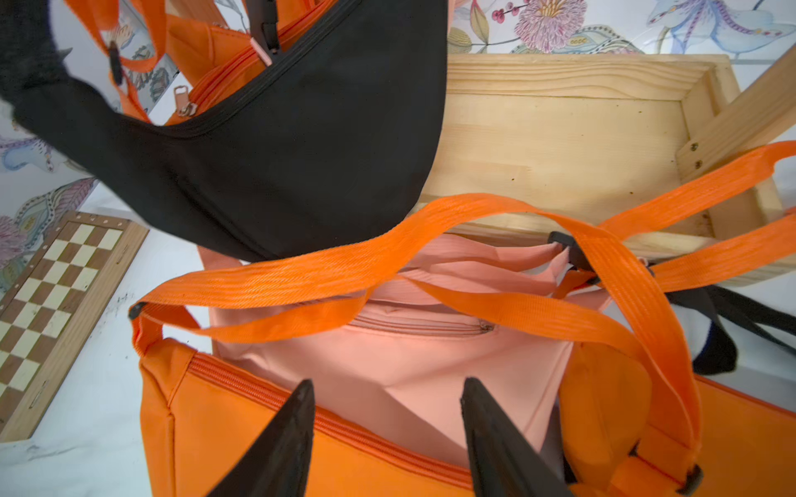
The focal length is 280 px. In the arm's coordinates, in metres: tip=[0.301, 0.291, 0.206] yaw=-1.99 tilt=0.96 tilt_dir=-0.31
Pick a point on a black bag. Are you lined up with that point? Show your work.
Black bag: at (294, 171)
Going straight down, the gripper lands at: (422, 397)
Gap right in the picture ≈ -0.071 m
Gap up in the picture ≈ 0.127 m
Picture right, in the arm's axes = (cos(yaw), sin(yaw)) = (cos(-1.99), sin(-1.99)) = (-0.407, -0.913)
Picture up, in the arm's axes = (-sin(yaw), cos(yaw)) = (0.913, -0.407)
Move = gap right · picture right + gap up · picture up = -0.071 · (-0.407, -0.913) + 0.127 · (0.913, -0.407) = (0.145, 0.013) m
Goal = tip + move = (0.301, 0.291) + (0.145, 0.013) = (0.446, 0.304) m
Distance to move = √(0.145² + 0.013²) = 0.146 m
Lined up (within 0.02 m)? 0.146 ≥ 0.02, so no
